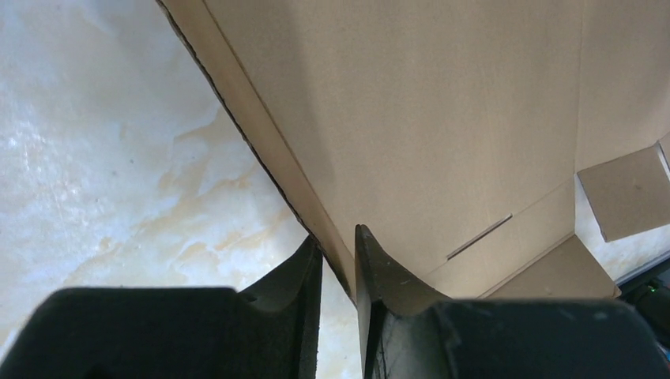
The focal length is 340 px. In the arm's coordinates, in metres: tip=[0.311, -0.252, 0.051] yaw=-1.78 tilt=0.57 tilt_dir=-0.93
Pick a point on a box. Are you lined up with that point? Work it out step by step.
Box: pixel (427, 110)
Going straight down, the gripper lands at: (312, 197)
Error right in the picture ≈ 0.068 m
Error up in the picture ≈ 0.040 m
Picture right, in the arm's axes = (cos(yaw), sin(yaw)) = (cos(-1.78), sin(-1.78)) = (-0.208, -0.978)
Picture up, in the arm's axes = (-sin(yaw), cos(yaw)) = (0.978, -0.208)
Move = error right * picture right + error up * picture up = 0.068 * (-0.208, -0.978) + 0.040 * (0.978, -0.208) = (0.025, -0.075) m
New position = tip + move = (0.311, -0.252) + (0.025, -0.075) = (0.336, -0.327) m
Distance to move = sqrt(0.025^2 + (-0.075)^2) = 0.079 m
Lined up (within 0.02 m)? 0.079 >= 0.02, so no
